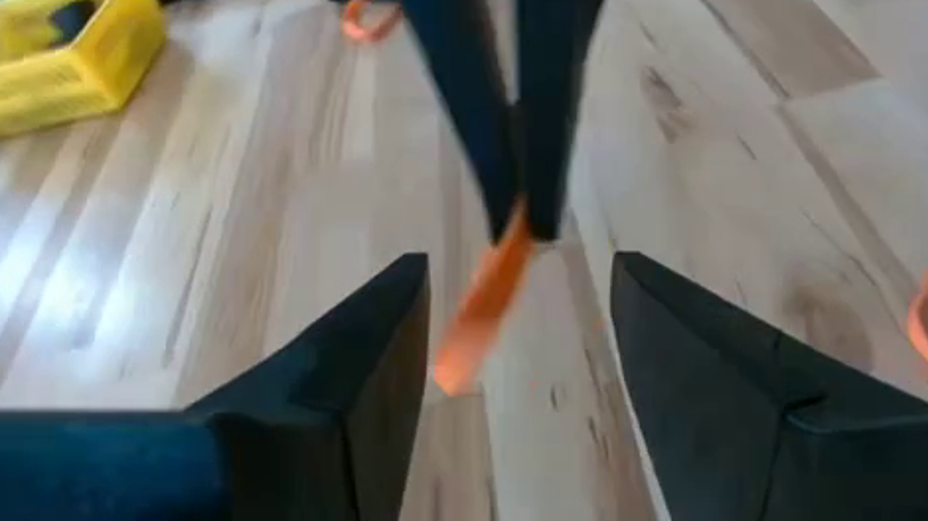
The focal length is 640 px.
- In the direction the fingers point, how far is the yellow basket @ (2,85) ahead of the jaws (centimetres)?
- 30.4 cm.
- How far sideways must you move the gripper to be aligned with the yellow basket (centimetres)?
- 31.1 cm left.
